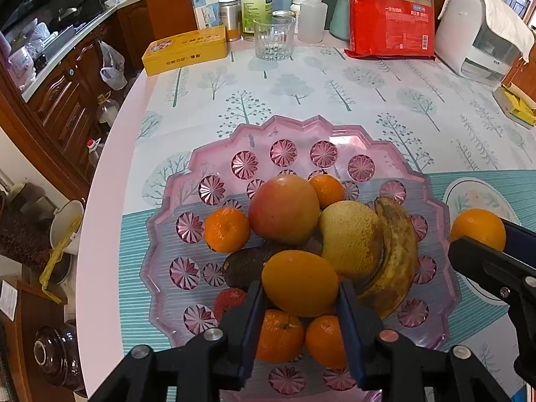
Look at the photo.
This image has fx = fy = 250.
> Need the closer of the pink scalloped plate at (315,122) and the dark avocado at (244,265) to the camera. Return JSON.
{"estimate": "dark avocado"}
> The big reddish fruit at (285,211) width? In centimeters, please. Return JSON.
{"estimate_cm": 6.0}
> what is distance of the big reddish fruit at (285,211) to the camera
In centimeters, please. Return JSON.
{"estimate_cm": 20.2}
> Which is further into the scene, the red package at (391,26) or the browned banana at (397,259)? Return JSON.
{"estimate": "red package"}
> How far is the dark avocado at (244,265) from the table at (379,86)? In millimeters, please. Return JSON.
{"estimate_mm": 417}
